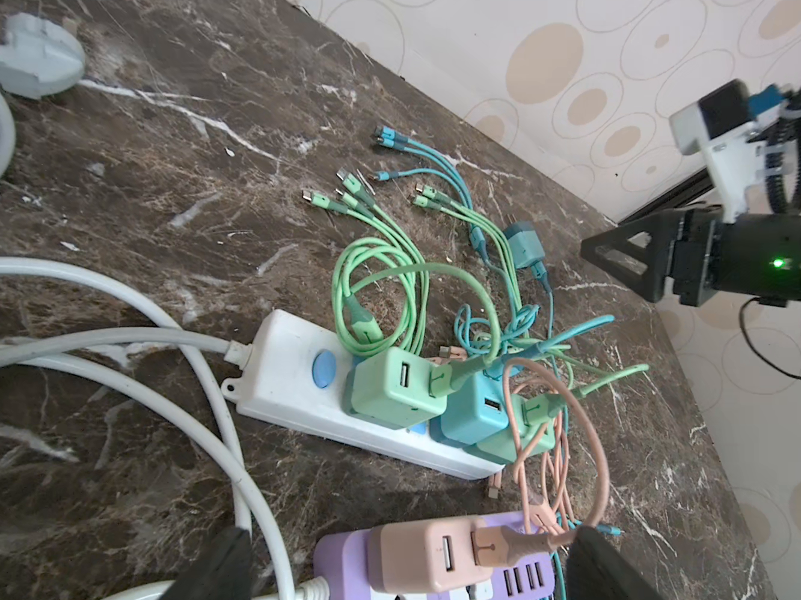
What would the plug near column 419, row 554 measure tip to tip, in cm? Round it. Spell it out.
Five centimetres.
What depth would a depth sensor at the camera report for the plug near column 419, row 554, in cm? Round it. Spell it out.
Seventeen centimetres.
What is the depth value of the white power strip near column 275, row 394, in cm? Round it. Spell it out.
Twenty centimetres.
